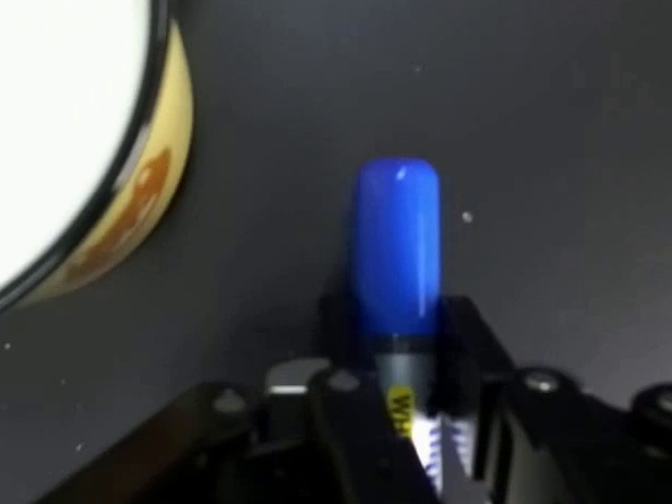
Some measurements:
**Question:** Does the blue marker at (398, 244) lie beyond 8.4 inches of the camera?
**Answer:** no

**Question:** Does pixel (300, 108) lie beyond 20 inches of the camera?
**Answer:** no

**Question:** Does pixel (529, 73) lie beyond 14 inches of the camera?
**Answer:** no

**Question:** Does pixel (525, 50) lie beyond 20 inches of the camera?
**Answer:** no

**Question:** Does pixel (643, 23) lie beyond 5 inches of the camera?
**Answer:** yes

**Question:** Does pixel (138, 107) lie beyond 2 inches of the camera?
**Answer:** yes

